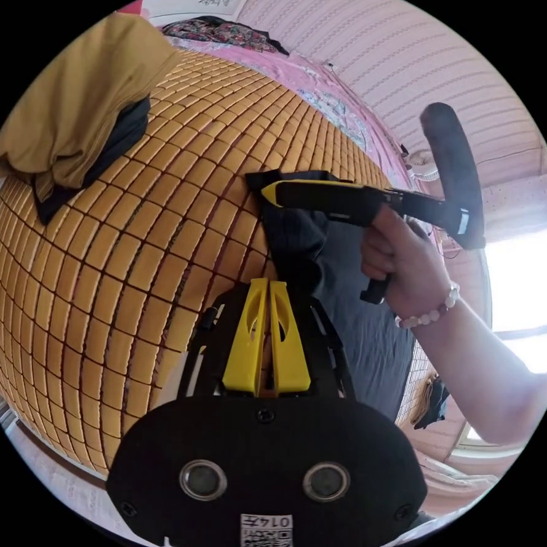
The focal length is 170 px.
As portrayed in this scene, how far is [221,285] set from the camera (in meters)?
0.15

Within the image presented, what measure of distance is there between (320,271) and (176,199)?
174 mm

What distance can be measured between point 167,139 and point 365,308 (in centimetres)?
36.8

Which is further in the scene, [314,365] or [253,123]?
[253,123]

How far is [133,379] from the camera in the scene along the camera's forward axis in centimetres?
10.0

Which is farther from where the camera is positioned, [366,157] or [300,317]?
[366,157]

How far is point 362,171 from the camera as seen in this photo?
1.192ft

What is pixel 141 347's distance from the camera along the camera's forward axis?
111 millimetres

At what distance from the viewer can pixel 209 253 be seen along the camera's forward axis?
0.505ft

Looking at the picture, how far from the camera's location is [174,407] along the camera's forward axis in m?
0.04

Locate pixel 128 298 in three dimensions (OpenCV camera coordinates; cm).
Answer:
(-11.9, 2.0, 11.2)

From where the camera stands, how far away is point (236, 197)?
178 mm

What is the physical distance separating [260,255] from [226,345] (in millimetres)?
121

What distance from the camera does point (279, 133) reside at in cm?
23.2

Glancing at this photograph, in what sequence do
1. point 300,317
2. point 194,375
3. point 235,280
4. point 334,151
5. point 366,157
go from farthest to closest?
point 366,157
point 334,151
point 235,280
point 300,317
point 194,375

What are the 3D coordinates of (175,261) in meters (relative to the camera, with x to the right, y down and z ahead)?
(-0.086, -0.011, 0.136)

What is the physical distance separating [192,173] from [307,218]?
14.7cm

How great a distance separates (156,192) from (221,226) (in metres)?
0.08

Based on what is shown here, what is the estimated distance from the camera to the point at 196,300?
5.55 inches

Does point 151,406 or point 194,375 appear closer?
point 194,375

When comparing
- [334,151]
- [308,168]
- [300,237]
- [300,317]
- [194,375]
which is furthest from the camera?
[334,151]

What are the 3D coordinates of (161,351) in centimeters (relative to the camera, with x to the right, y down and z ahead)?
(-9.5, 6.5, 11.9)

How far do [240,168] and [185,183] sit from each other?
7.0 cm
